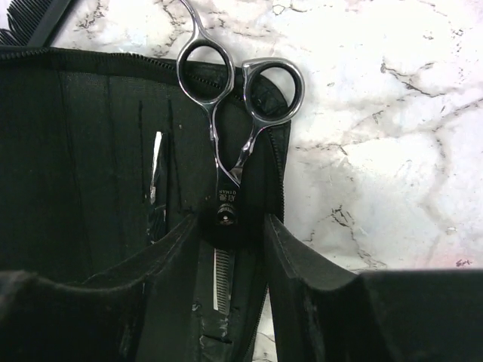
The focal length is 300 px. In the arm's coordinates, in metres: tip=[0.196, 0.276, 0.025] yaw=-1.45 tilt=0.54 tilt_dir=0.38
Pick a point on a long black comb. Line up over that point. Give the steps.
Long black comb: at (35, 20)
Going straight down, the gripper lands at: (232, 218)
Error right in the picture ≈ -0.090 m
Error up in the picture ≈ 0.094 m
Picture right, in the arm's axes = (cos(yaw), sin(yaw)) = (cos(-1.45), sin(-1.45)) = (0.121, -0.993)
Picture up, in the arm's axes = (-sin(yaw), cos(yaw)) = (0.993, 0.121)
Move = error right × picture right + error up × picture up = -0.090 × (0.121, -0.993) + 0.094 × (0.993, 0.121) = (0.082, 0.101) m
Target = tip + move = (0.196, 0.276) + (0.082, 0.101) = (0.278, 0.377) m
Distance to move = √(0.082² + 0.101²) = 0.130 m
Lined up to begin with (within 0.02 m)? 0.130 ≥ 0.02, so no
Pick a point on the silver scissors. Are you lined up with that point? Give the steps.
Silver scissors: at (229, 180)
Going straight down, the gripper lands at: (232, 218)
Error right in the picture ≈ -0.002 m
Error up in the picture ≈ 0.020 m
Picture right, in the arm's axes = (cos(yaw), sin(yaw)) = (cos(-1.45), sin(-1.45)) = (0.121, -0.993)
Picture up, in the arm's axes = (-sin(yaw), cos(yaw)) = (0.993, 0.121)
Move = error right × picture right + error up × picture up = -0.002 × (0.121, -0.993) + 0.020 × (0.993, 0.121) = (0.020, 0.004) m
Target = tip + move = (0.196, 0.276) + (0.020, 0.004) = (0.216, 0.280) m
Distance to move = √(0.020² + 0.004²) = 0.02040 m
Lined up (within 0.02 m)? 0.02040 ≥ 0.02, so no
